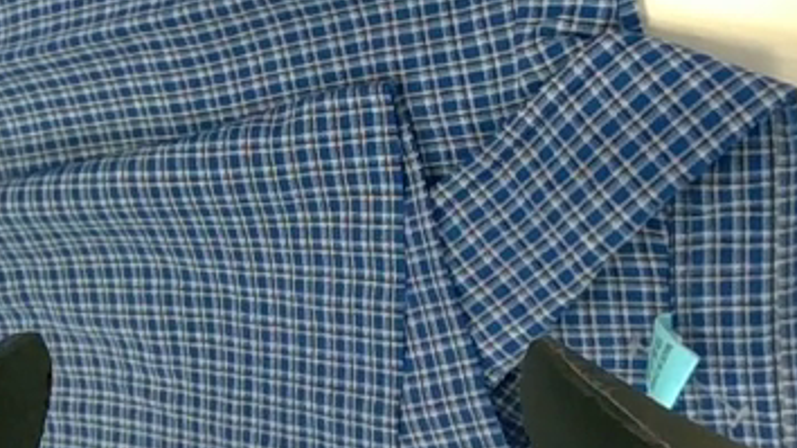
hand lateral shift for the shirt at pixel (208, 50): Left: 2.9 cm
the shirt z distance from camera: 27.9 cm
